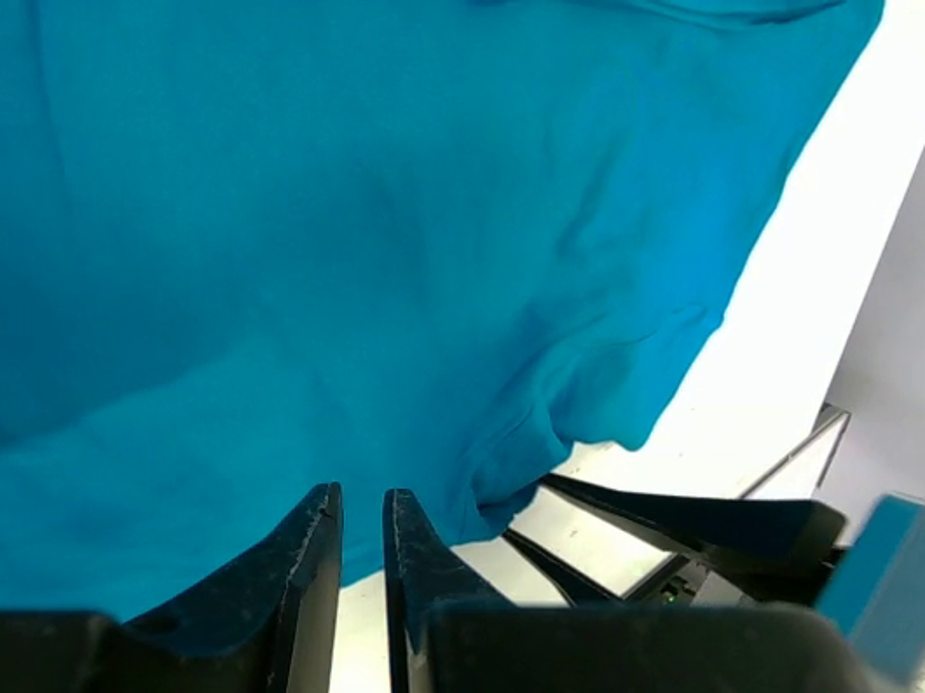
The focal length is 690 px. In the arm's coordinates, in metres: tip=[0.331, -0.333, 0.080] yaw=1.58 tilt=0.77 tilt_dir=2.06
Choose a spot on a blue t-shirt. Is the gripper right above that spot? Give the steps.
Blue t-shirt: pixel (192, 260)
Spot straight below the gripper: (232, 403)
Offset right in the picture ≈ -0.006 m
Offset up in the picture ≈ 0.041 m
Picture right, in the arm's axes = (cos(yaw), sin(yaw)) = (cos(1.58), sin(1.58)) = (-0.009, 1.000)
Picture up, in the arm's axes = (-sin(yaw), cos(yaw)) = (-1.000, -0.009)
Move = offset right × picture right + offset up × picture up = -0.006 × (-0.009, 1.000) + 0.041 × (-1.000, -0.009) = (-0.041, -0.006) m
Target = tip + move = (0.331, -0.333) + (-0.041, -0.006) = (0.290, -0.339) m
Length of the move = √((-0.041)² + (-0.006)²) = 0.041 m
Lined up (within 0.02 m)? 0.041 ≥ 0.02, so no
